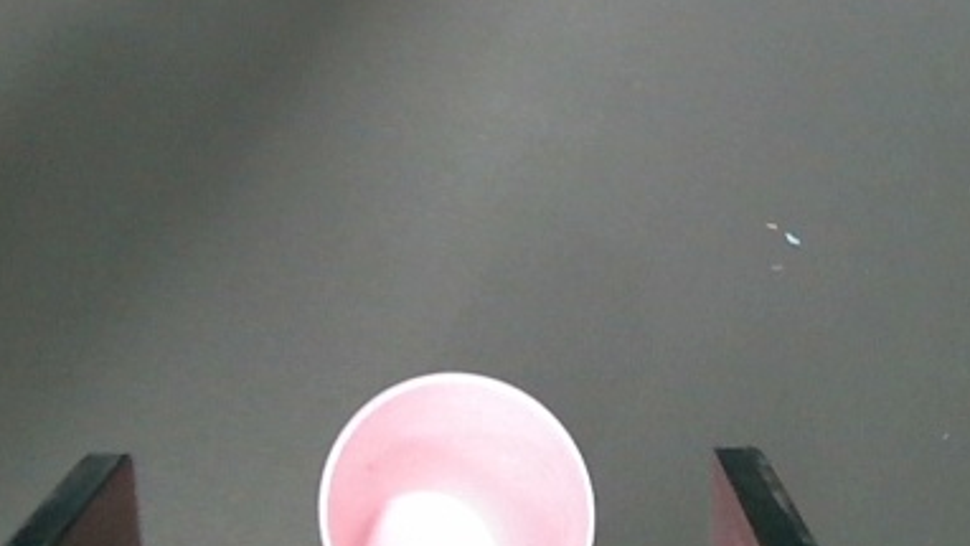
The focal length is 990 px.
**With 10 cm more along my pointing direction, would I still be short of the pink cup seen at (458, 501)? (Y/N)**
Y

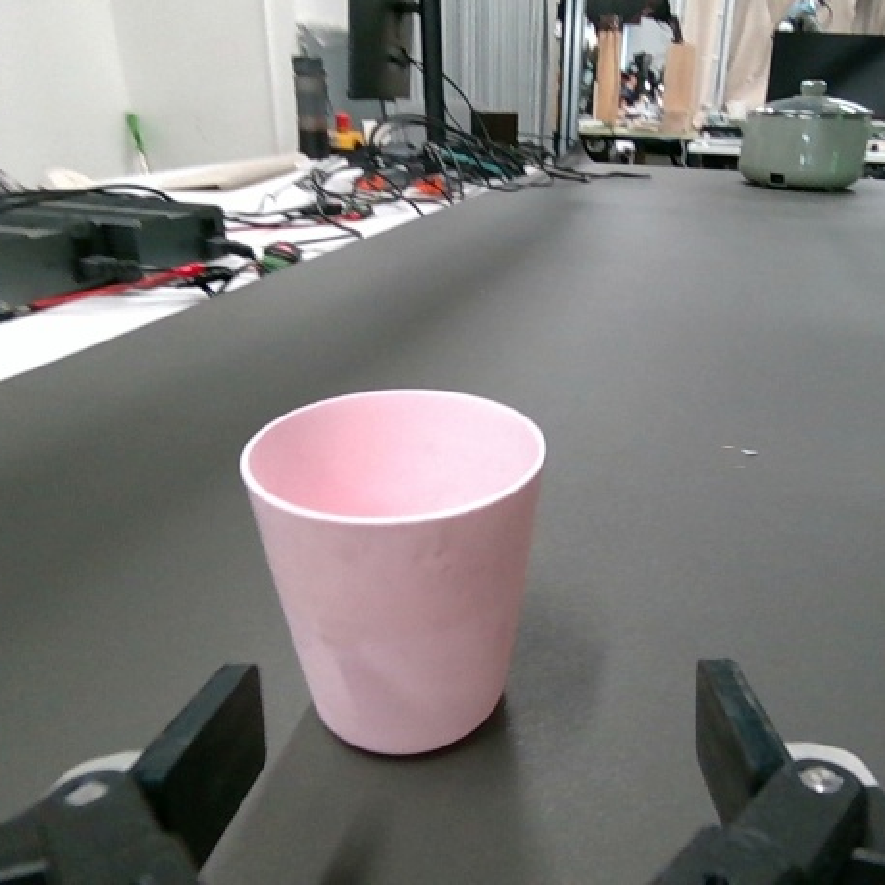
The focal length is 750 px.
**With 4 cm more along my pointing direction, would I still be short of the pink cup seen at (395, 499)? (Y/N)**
Y

